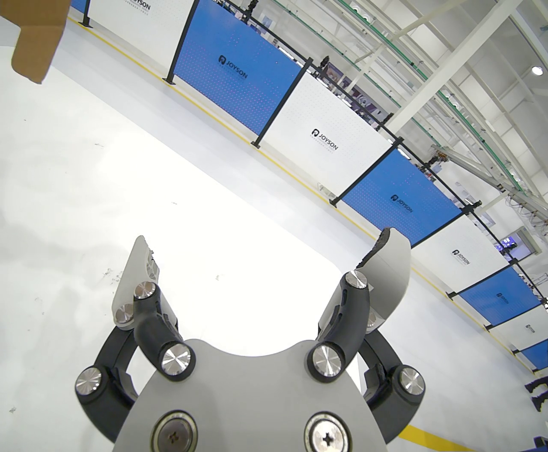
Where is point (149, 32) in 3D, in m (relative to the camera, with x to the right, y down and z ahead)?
(-1.309, -2.317, 2.359)

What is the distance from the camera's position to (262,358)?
6.1 cm

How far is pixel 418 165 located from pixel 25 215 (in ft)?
11.74

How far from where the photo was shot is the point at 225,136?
2463 millimetres

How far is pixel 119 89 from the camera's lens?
1907 millimetres

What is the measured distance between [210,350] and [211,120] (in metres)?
2.86

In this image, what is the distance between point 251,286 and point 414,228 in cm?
349.1

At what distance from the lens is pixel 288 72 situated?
7.381ft

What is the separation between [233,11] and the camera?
85.66 inches

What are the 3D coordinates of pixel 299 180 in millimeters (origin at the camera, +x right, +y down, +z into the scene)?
(535, -571, 2814)

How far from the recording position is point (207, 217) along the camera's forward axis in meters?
0.40

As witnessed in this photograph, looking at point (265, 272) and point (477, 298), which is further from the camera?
point (477, 298)

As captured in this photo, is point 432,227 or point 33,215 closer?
point 33,215

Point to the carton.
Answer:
[34, 38]

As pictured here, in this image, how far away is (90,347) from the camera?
0.646 ft

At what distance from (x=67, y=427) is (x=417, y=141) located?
5.88 meters

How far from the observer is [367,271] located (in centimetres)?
8.3

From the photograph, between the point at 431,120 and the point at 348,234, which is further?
the point at 431,120
